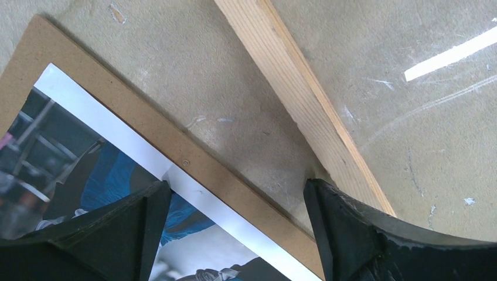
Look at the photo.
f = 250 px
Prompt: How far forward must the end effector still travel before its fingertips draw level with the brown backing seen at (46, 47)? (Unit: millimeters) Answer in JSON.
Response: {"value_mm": 39}

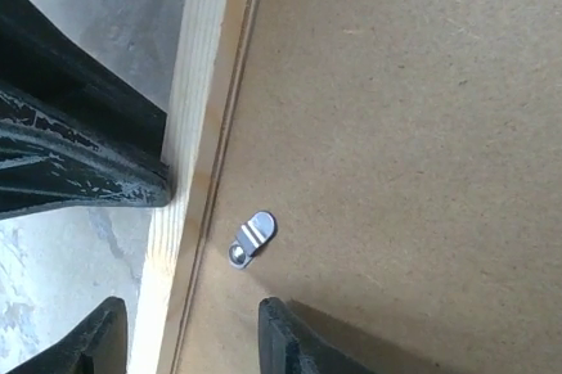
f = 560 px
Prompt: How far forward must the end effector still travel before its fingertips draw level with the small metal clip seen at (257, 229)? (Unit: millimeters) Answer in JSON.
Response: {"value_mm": 18}

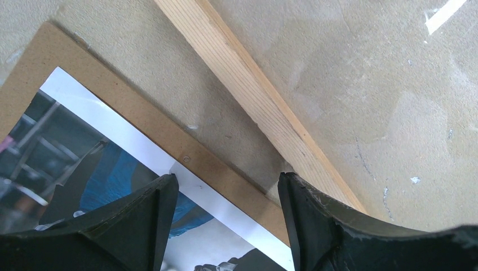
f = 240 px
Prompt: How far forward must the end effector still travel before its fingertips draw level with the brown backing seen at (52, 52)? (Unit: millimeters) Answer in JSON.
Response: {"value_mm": 38}

